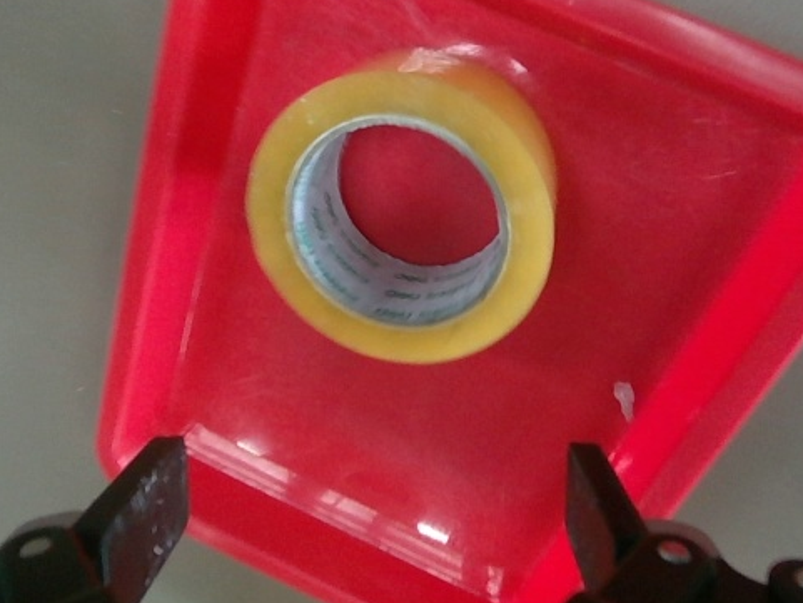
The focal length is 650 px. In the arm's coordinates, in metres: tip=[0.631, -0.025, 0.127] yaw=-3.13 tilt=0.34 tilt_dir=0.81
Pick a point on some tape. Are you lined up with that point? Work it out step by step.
Tape: pixel (393, 309)
Going straight down, the gripper lands at: (453, 289)
Gap right in the picture ≈ -0.024 m
Gap up in the picture ≈ -0.009 m
Picture right, in the arm's axes = (cos(yaw), sin(yaw)) = (cos(-3.13), sin(-3.13)) = (-1.000, -0.012)
Picture up, in the arm's axes = (-sin(yaw), cos(yaw)) = (0.012, -1.000)
Move = gap right * picture right + gap up * picture up = -0.024 * (-1.000, -0.012) + (-0.009) * (0.012, -1.000) = (0.024, 0.009) m
New position = tip + move = (0.631, -0.025) + (0.024, 0.009) = (0.655, -0.016) m
Length of the move = sqrt(0.024^2 + 0.009^2) = 0.026 m
Lined up (within 0.02 m)? 0.026 >= 0.02, so no
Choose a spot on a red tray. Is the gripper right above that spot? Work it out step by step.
Red tray: pixel (733, 177)
Going straight down, the gripper lands at: (453, 289)
Gap right in the picture ≈ 0.102 m
Gap up in the picture ≈ 0.043 m
Picture right, in the arm's axes = (cos(yaw), sin(yaw)) = (cos(-3.13), sin(-3.13)) = (-1.000, -0.012)
Picture up, in the arm's axes = (-sin(yaw), cos(yaw)) = (0.012, -1.000)
Move = gap right * picture right + gap up * picture up = 0.102 * (-1.000, -0.012) + 0.043 * (0.012, -1.000) = (-0.101, -0.044) m
New position = tip + move = (0.631, -0.025) + (-0.101, -0.044) = (0.530, -0.069) m
Length of the move = sqrt((-0.101)^2 + (-0.044)^2) = 0.110 m
Lined up (within 0.02 m)? 0.110 >= 0.02, so no
